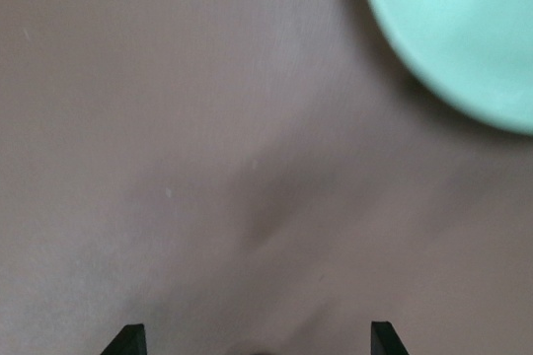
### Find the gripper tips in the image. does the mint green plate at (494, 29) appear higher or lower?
higher

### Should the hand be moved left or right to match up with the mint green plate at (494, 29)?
right

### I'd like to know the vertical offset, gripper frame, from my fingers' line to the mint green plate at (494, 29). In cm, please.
13.7cm up

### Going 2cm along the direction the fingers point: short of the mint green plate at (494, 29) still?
yes

